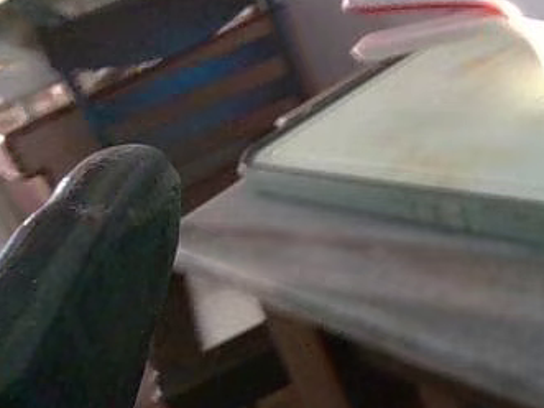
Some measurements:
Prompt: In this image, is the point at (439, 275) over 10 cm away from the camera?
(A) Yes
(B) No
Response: A

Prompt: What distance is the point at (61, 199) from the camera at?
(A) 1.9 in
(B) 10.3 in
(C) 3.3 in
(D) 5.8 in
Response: C

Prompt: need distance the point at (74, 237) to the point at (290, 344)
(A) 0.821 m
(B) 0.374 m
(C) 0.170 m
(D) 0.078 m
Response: B

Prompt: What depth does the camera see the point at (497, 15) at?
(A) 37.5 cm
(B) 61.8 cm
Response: A

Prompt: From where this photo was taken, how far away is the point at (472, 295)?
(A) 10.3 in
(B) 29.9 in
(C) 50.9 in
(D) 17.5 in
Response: A

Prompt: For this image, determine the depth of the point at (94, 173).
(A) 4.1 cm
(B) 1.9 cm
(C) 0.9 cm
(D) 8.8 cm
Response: D

